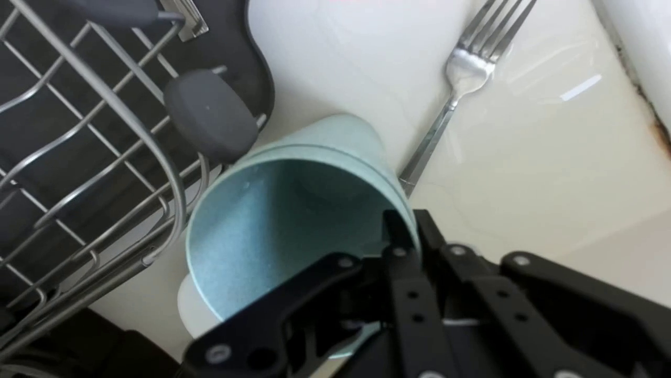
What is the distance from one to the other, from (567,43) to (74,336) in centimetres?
49.3

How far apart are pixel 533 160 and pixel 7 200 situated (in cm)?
39.1

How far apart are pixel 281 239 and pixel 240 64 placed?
0.11 metres

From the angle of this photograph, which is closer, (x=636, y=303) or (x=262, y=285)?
(x=636, y=303)

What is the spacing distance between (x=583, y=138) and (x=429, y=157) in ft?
0.33

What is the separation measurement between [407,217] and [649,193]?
23.1 cm

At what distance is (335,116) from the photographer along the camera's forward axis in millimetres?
258

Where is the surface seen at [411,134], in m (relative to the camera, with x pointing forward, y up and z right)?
(0.267, 0.039, 0.051)

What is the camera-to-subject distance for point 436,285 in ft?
0.42

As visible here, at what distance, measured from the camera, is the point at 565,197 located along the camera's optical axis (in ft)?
0.90

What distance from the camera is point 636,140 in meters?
0.25

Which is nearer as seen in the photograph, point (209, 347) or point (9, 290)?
point (209, 347)

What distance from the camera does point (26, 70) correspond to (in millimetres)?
248

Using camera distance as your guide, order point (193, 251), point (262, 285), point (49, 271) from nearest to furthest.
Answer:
point (193, 251) < point (262, 285) < point (49, 271)

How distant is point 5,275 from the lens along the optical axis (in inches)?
13.17

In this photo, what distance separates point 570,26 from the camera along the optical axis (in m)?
0.22

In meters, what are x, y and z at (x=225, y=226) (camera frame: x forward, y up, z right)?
(0.165, -0.015, -0.049)

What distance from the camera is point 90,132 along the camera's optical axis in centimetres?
26.7

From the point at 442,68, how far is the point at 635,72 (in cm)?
11.1

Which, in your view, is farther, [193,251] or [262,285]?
[262,285]

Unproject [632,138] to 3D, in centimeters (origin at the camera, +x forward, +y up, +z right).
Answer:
(24.9, 3.4, 19.0)

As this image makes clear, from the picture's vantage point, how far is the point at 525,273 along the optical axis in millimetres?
114

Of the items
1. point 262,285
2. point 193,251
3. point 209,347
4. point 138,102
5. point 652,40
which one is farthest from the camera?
point 138,102
